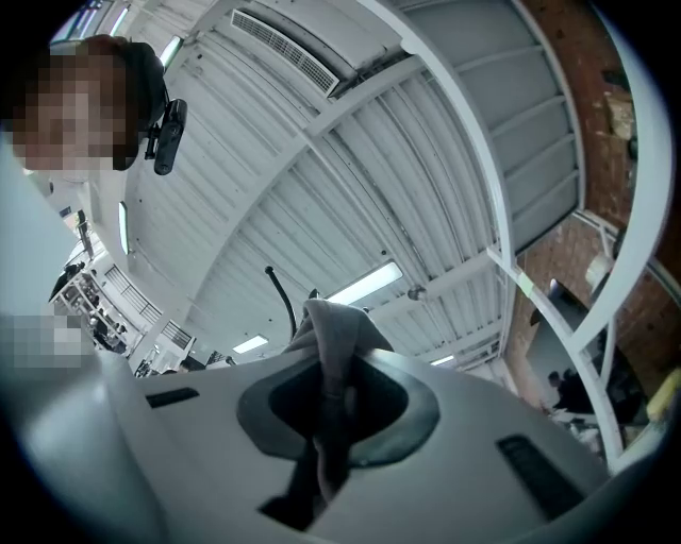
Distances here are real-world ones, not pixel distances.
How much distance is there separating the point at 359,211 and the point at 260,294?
1.882 meters

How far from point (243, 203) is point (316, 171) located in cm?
74.0

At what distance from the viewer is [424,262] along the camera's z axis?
70.64 inches

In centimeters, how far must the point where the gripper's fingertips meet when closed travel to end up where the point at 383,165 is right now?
155.2

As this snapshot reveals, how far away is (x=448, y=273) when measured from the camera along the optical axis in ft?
5.824

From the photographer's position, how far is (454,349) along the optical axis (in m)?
2.681

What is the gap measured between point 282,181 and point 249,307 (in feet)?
7.002

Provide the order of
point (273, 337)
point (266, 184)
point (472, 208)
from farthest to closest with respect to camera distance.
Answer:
point (273, 337), point (472, 208), point (266, 184)

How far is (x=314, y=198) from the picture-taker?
1.459m

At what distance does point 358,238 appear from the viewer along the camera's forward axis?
1.658 metres

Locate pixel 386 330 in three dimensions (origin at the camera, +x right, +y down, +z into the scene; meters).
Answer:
(0.816, 1.067, 2.596)

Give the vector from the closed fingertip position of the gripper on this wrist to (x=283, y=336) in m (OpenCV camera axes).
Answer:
(-1.091, 1.273, 2.821)

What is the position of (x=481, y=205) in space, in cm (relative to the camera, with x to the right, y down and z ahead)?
(151.0, -67.7, 130.4)

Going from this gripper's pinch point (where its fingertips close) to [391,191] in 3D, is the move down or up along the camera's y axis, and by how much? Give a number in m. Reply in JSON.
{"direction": "up", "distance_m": 0.778}

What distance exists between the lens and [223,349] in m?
3.732

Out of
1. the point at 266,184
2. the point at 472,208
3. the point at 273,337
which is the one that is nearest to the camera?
the point at 266,184

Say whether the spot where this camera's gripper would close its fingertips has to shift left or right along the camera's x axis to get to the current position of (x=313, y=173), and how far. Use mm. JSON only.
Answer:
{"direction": "left", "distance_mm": 230}

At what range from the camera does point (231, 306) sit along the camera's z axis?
2530 millimetres

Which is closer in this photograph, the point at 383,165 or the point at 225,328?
the point at 383,165

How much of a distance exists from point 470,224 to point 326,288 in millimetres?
1901

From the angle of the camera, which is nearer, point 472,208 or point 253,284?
point 472,208

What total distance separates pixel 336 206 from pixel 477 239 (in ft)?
5.466

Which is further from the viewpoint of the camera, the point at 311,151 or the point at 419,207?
the point at 419,207

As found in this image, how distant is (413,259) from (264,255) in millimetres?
1793

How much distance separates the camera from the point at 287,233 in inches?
66.78

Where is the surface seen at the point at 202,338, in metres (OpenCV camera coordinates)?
(-3.828, 1.948, 3.476)

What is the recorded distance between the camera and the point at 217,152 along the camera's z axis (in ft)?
3.877
